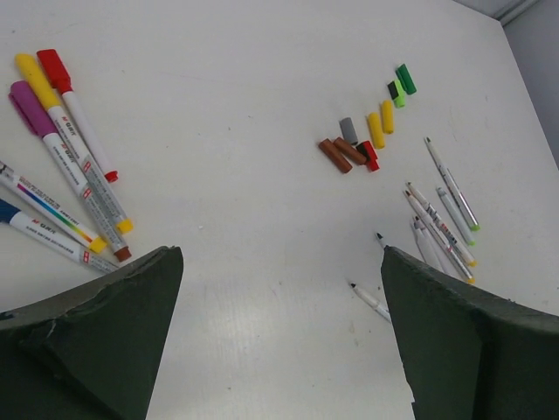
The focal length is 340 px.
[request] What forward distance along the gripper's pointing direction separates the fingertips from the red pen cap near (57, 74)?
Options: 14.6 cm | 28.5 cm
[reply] 14.6 cm
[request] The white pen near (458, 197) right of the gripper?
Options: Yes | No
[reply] Yes
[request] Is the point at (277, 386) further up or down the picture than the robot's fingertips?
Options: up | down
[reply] down
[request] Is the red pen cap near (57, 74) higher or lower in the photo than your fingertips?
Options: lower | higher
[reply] higher
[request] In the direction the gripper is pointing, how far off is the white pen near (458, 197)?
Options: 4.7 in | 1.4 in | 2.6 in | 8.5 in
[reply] 8.5 in
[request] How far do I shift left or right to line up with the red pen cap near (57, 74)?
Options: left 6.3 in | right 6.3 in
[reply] left 6.3 in
